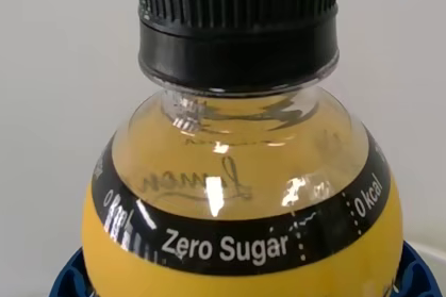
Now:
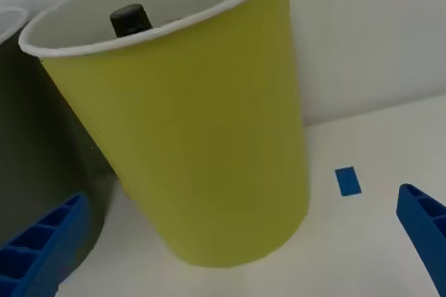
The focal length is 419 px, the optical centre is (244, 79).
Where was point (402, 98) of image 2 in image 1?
out of view
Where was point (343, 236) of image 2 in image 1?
out of view
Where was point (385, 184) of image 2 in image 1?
out of view
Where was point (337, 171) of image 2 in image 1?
out of view
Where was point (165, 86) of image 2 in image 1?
out of view
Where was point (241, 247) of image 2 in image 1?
out of view
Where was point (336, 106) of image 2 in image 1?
out of view
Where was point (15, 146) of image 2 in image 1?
out of view
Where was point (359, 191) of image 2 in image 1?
out of view
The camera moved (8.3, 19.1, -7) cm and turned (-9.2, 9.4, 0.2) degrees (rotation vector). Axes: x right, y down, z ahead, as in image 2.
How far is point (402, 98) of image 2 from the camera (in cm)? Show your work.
Match in image 1: out of view, so can't triangulate
Depth ≈ 49.5 cm
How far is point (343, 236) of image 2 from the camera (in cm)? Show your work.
Match in image 1: out of view, so can't triangulate
Depth ≈ 35.5 cm
